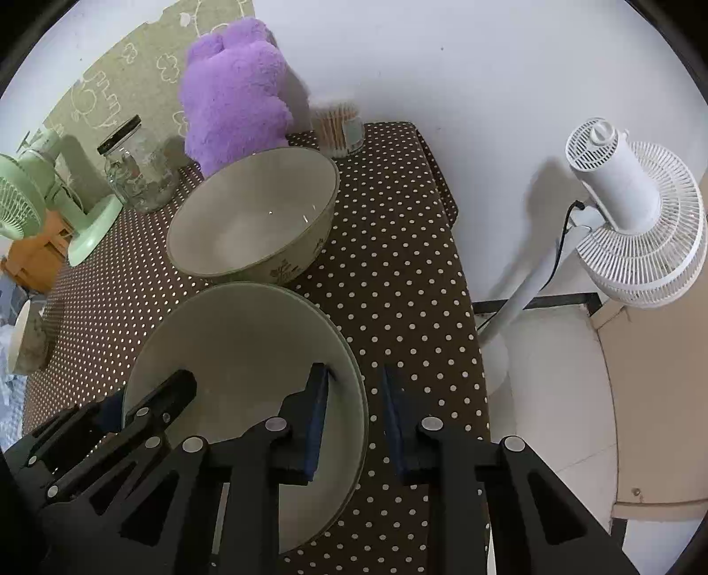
> Need to know the nearer one: the surface at 466,309 or the surface at 521,112.
The surface at 466,309.
> the depth at the surface at 255,137? Round it.
24 cm.
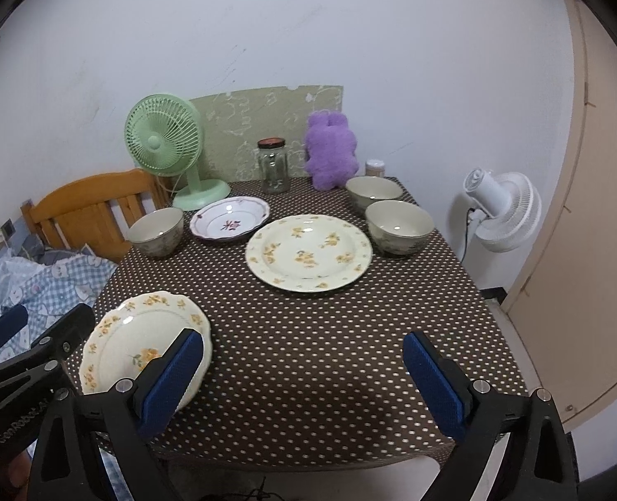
> Need to know the nearer one: the surface at 449,375 or the surface at 415,393.
The surface at 449,375.
> the depth at the surface at 135,385? Round it.
6 cm.
